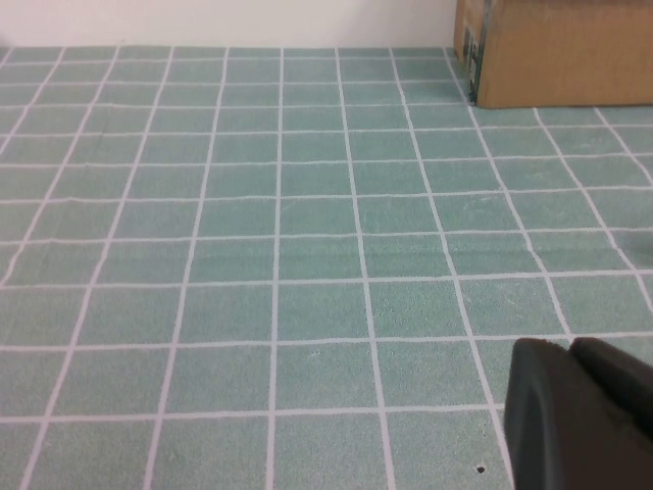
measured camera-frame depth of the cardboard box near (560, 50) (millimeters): 445
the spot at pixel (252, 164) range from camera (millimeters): 425
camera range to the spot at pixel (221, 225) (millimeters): 376
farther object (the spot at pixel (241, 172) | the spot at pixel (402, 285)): spot at pixel (241, 172)
